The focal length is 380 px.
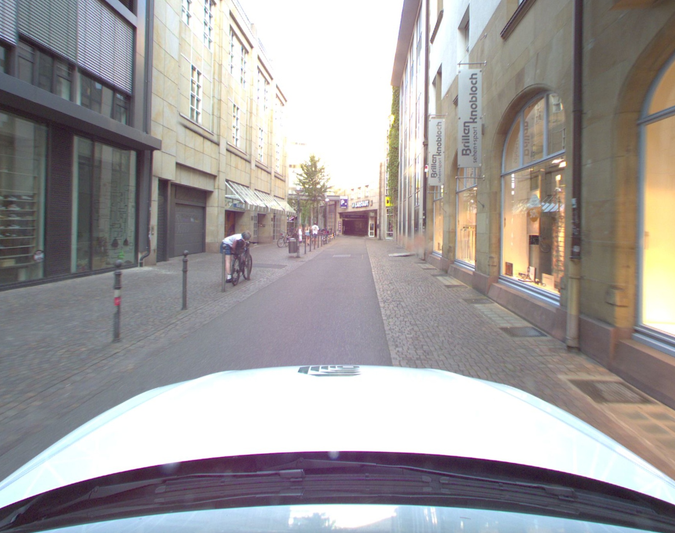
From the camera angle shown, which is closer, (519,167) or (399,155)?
(519,167)

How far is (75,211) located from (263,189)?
17.6 m

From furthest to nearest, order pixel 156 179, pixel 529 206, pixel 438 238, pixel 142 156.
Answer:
pixel 438 238 → pixel 156 179 → pixel 142 156 → pixel 529 206

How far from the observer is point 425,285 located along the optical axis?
9.35 m

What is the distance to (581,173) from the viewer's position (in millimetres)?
4478

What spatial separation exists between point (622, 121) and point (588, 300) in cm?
195

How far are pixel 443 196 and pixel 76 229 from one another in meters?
11.0

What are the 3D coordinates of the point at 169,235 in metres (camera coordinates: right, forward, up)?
(-6.60, 14.35, 1.21)

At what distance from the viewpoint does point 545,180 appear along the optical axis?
261 inches

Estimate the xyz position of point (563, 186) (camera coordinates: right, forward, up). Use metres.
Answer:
(2.86, 4.81, 1.03)

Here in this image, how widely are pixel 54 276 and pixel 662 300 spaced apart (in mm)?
11211

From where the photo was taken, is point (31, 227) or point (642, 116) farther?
point (31, 227)

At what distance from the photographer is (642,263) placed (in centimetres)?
404

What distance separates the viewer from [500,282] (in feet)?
25.6

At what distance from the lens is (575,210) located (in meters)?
4.53

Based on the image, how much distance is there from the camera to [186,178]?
15514 millimetres

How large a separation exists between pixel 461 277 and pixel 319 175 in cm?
2866

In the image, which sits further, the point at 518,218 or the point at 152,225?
the point at 152,225

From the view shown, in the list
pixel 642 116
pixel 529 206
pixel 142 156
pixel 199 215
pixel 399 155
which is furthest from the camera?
pixel 399 155

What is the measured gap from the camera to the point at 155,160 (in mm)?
12667

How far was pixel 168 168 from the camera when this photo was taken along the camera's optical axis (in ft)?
44.4

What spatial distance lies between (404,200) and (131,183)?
55.7 feet

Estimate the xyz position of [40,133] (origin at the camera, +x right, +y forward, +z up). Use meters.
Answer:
(-7.05, 8.30, 3.10)
